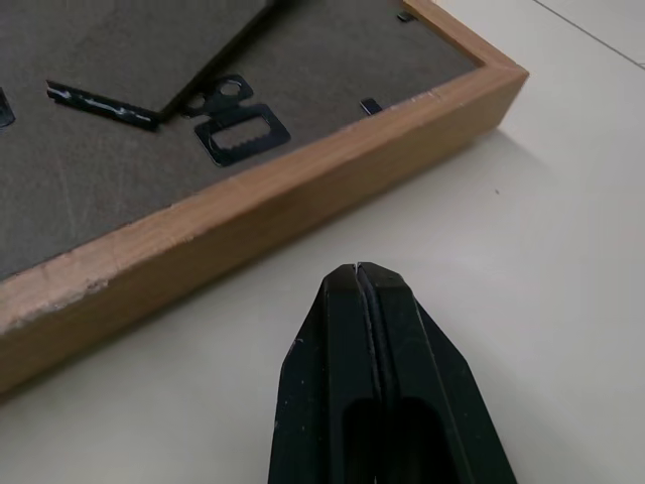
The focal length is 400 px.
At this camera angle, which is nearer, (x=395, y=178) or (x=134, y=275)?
(x=134, y=275)

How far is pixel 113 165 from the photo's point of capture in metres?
0.10

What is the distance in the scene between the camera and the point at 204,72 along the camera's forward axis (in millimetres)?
130

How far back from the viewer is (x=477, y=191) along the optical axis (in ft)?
0.44

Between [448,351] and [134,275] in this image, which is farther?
[134,275]

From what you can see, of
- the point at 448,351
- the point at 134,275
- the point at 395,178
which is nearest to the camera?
the point at 448,351

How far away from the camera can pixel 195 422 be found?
93mm

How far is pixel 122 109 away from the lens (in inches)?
4.68

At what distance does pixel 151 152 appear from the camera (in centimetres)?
11.1

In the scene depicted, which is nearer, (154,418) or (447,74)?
(154,418)

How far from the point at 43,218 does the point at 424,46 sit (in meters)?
0.13

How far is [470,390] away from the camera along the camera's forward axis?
62mm

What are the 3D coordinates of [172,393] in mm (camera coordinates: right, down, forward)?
(-35, 37, 96)

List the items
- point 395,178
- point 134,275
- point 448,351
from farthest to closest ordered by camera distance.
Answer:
1. point 395,178
2. point 134,275
3. point 448,351

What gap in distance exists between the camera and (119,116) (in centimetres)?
11.5

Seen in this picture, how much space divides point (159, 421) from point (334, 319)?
5.5cm

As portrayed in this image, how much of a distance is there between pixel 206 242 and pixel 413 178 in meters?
0.07

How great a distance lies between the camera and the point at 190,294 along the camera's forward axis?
110 millimetres

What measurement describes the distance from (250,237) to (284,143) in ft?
0.10

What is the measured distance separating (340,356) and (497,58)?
124mm

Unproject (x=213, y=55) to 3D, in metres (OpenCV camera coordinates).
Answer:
(-0.035, -0.062, 0.133)

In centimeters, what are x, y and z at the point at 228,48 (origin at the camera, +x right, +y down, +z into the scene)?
(-3.1, -6.6, 13.6)
